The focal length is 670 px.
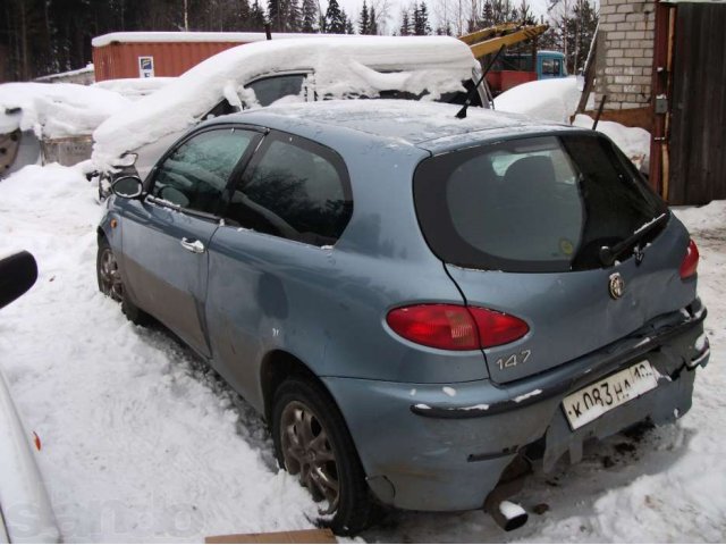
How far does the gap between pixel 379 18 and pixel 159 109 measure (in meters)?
59.3

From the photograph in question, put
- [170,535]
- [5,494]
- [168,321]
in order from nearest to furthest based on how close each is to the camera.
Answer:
[5,494] → [170,535] → [168,321]

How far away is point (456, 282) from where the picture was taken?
86.0 inches

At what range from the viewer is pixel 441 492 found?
2.23 m

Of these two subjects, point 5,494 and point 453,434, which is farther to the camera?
point 453,434

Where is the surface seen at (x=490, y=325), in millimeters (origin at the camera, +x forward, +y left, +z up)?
(2160, -413, -171)

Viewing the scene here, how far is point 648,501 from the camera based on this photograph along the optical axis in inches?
102

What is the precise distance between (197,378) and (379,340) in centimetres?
208

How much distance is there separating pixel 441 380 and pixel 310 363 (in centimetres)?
55

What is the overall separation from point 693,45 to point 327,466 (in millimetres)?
7034

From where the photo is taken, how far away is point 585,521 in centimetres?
253

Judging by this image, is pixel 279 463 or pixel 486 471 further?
pixel 279 463

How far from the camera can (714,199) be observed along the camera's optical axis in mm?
7867

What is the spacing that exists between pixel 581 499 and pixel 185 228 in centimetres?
227

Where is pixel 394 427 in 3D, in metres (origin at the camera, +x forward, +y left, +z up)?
(2.22, -0.10, -0.52)

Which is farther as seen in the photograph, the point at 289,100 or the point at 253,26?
the point at 253,26

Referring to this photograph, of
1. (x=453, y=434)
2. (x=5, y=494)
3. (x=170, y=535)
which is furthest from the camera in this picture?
(x=170, y=535)

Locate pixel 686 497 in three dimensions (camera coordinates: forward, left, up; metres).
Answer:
(2.62, -1.27, -0.88)

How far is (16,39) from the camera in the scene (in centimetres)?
4403

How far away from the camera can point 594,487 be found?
9.11 feet

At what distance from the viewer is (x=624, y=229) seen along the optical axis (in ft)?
8.47

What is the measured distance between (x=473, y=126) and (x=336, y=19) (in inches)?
2344

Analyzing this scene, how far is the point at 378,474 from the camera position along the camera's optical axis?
232 centimetres
